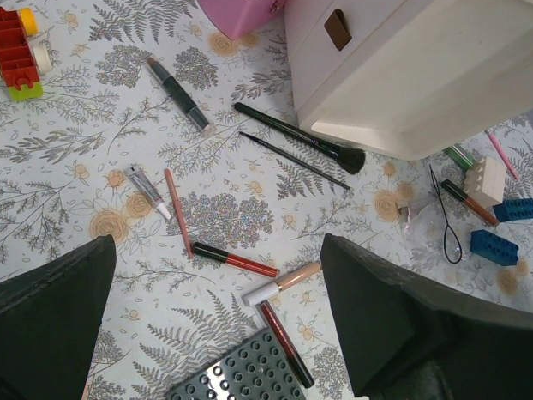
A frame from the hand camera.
From the camera's view, which way would the small tube @ (136, 176) have to be slid to move it away from the gripper, left or right? Answer: Left
Is the claim 'the thin pink pencil @ (169, 176) is not on the right side of the photo' correct? Answer: Yes
Is there more horizontal room between the thin pink pencil @ (169, 176) and the left edge of the photo than between it and the right edge? Answer: No
